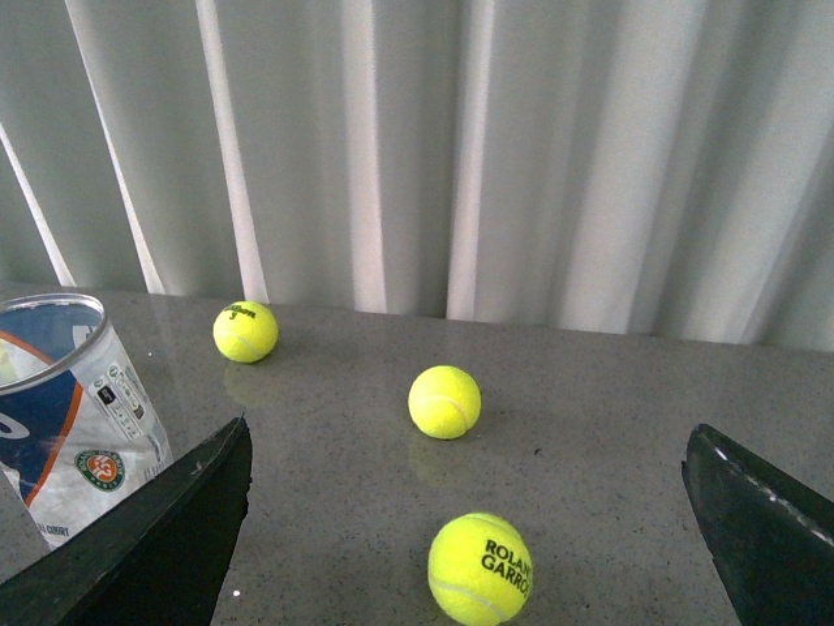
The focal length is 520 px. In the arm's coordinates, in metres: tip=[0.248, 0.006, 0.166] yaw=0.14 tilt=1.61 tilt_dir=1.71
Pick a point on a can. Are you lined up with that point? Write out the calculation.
Can: at (72, 417)
Where the gripper would land if lowered vertically: below the image
Gap right in the image ≈ -0.185 m
Gap up in the image ≈ 0.129 m
Image right, in the arm's axes = (cos(yaw), sin(yaw)) = (cos(0.14), sin(0.14)) = (0.990, 0.140)
Image up, in the arm's axes = (-sin(yaw), cos(yaw)) = (-0.140, 0.990)
Move = gap right × image right + gap up × image up = -0.185 × (0.990, 0.140) + 0.129 × (-0.140, 0.990) = (-0.201, 0.102) m
New position = tip + move = (0.248, 0.006) + (-0.201, 0.102) = (0.047, 0.108) m
Length of the move = √((-0.201)² + 0.102²) = 0.225 m
Lined up (within 0.02 m)? 0.225 ≥ 0.02, so no
